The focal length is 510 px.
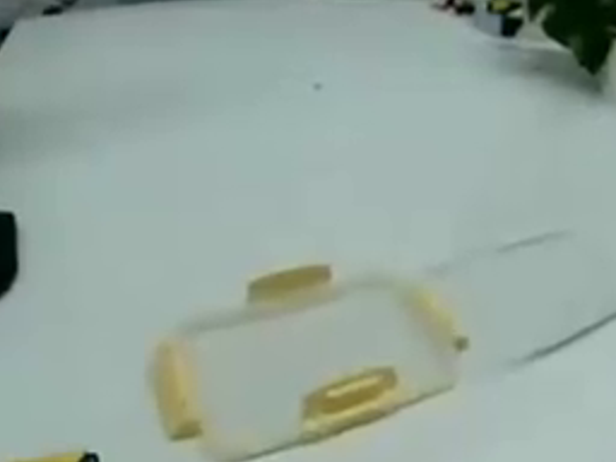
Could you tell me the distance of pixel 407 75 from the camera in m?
0.772

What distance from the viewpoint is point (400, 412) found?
0.299 m

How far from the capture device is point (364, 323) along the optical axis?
0.356 meters

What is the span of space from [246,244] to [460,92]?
47.7cm

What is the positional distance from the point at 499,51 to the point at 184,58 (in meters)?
0.628

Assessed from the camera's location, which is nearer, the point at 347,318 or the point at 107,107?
the point at 347,318

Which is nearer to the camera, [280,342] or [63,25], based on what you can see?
[280,342]

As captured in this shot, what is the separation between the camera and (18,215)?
42.9 cm

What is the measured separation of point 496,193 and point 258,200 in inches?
9.63

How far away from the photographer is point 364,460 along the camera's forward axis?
27.1 centimetres

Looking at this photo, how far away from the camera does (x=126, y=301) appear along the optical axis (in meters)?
0.359

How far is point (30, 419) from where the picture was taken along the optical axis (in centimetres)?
27.2

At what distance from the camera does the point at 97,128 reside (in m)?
0.567

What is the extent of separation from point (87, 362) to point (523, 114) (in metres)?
0.653

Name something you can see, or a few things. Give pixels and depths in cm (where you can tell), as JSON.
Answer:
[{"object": "white counter", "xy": [335, 145], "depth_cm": 56.2}, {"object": "clear rectangular plastic food container", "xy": [297, 366]}]

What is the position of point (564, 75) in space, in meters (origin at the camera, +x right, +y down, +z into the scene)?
(0.501, -0.311, 0.889)

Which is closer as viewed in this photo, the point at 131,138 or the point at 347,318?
the point at 347,318

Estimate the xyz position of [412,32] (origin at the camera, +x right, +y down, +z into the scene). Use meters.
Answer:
(0.210, -0.417, 0.998)
